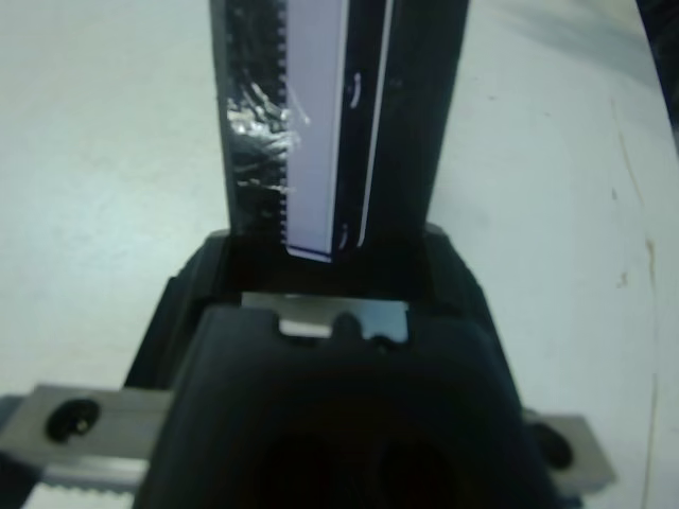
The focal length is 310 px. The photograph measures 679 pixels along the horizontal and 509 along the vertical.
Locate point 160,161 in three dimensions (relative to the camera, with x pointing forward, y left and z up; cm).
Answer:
(11.4, 5.9, 3.5)

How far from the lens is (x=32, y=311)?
0.303ft

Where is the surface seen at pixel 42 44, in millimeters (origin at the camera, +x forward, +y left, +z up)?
(119, 112, 85)

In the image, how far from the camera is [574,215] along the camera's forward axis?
0.516ft

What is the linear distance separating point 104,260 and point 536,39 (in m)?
0.26

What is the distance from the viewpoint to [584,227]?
15.7 centimetres

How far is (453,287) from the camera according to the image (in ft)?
0.26

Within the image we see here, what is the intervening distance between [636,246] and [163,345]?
223mm

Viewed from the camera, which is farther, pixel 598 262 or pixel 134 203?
pixel 598 262

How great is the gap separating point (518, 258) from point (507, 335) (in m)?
0.04

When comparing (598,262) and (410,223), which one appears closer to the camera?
(410,223)

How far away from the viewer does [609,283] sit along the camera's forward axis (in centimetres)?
15.1

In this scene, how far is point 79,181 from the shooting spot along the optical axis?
0.11 m

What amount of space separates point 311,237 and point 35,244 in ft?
0.29

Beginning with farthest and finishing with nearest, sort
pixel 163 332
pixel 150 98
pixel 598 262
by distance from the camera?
pixel 598 262 → pixel 150 98 → pixel 163 332

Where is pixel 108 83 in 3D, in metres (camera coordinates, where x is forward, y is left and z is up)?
(0.119, 0.083, 0.067)

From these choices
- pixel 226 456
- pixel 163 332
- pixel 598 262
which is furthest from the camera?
pixel 598 262

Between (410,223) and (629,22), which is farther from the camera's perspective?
(629,22)

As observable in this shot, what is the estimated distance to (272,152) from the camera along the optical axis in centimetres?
8.2

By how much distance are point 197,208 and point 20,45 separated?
3.97 inches

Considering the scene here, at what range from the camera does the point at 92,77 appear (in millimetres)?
119

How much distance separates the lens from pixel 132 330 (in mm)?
96
